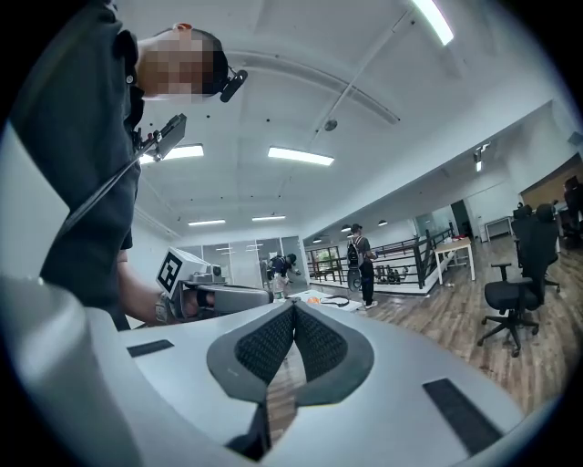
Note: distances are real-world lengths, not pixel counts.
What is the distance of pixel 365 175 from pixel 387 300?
281.3 cm

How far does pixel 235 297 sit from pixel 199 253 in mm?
5763

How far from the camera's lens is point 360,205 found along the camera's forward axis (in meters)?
3.23

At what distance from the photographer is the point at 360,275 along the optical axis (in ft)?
7.66

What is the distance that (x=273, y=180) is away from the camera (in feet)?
12.78

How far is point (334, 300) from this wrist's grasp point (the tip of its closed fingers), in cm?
120.3

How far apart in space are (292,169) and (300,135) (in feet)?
3.56

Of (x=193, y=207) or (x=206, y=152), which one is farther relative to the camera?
(x=193, y=207)

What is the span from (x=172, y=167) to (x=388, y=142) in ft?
15.90

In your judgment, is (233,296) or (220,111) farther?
(220,111)

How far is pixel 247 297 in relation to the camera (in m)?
0.16

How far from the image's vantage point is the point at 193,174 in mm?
2930

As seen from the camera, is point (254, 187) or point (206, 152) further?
point (254, 187)

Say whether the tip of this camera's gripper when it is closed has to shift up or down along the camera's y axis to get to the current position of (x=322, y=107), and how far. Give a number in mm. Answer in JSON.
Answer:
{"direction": "up", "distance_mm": 2269}

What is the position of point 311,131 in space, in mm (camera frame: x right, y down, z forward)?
(363, -2047, 2462)

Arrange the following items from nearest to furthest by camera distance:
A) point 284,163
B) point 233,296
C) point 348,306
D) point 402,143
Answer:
point 233,296 → point 348,306 → point 402,143 → point 284,163

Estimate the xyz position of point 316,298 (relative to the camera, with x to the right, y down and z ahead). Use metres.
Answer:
(0.195, 0.590, 1.131)

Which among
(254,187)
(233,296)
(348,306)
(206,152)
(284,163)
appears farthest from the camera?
(254,187)

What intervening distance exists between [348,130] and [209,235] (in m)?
5.53

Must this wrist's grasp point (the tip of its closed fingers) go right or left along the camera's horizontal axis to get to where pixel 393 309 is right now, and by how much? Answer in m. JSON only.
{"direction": "right", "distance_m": 1.700}

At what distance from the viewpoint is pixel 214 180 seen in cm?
335.4

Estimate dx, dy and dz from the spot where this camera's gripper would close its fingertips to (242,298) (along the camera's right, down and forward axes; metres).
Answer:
(-0.057, 0.031, 0.049)

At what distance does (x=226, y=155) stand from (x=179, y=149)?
4.661 feet

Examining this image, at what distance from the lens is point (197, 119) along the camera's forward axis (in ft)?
5.50

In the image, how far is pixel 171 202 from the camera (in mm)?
3691

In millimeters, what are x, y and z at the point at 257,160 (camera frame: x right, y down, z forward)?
(-891, -1700, 3056)

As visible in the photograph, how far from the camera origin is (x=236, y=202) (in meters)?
4.72
